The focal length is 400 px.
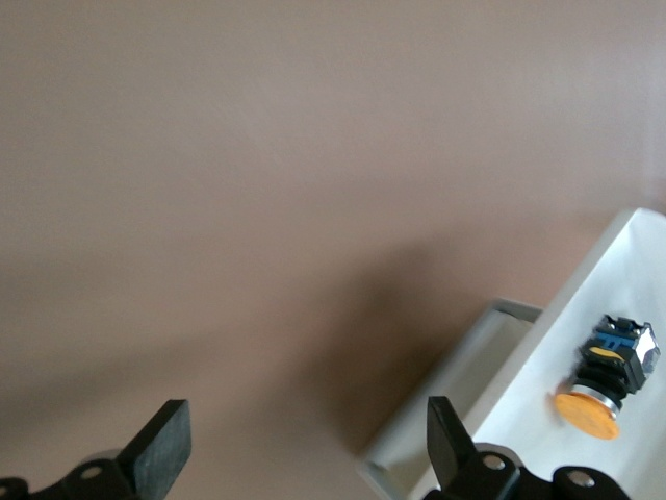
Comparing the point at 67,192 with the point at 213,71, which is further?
the point at 213,71

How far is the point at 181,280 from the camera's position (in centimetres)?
34.6

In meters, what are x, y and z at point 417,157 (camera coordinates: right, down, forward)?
(0.091, -0.107, 0.448)

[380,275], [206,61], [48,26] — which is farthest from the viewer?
[380,275]

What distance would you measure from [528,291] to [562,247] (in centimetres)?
9.6

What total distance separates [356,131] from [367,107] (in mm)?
28

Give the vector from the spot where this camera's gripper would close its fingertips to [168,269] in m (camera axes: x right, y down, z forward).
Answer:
(-0.132, -0.050, 0.175)

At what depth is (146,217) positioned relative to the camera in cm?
32.4

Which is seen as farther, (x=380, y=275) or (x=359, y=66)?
(x=380, y=275)

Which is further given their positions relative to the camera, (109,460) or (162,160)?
(162,160)

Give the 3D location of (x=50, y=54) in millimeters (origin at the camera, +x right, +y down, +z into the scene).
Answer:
(-197, -138, 276)

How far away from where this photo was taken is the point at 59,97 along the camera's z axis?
0.927 feet

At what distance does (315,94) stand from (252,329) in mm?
231

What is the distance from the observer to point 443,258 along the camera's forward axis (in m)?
0.494

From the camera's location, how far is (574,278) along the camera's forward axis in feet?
1.176

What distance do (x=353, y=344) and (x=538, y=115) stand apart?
1.278ft

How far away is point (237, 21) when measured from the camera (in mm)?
331

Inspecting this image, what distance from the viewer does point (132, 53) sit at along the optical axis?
299 millimetres

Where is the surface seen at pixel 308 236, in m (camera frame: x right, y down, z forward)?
(-0.027, -0.017, 0.400)

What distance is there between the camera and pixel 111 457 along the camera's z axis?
113 mm

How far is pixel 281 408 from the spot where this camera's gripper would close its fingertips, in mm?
277

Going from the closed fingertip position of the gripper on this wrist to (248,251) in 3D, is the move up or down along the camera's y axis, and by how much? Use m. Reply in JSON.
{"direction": "up", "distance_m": 0.065}

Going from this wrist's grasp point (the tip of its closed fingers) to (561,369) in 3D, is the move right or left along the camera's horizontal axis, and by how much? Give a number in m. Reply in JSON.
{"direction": "right", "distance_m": 0.206}

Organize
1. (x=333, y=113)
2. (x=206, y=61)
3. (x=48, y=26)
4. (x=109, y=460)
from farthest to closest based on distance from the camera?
(x=333, y=113)
(x=206, y=61)
(x=48, y=26)
(x=109, y=460)

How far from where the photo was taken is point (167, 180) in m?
0.327

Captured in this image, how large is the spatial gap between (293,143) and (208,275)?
0.471 feet

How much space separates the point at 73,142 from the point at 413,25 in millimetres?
337
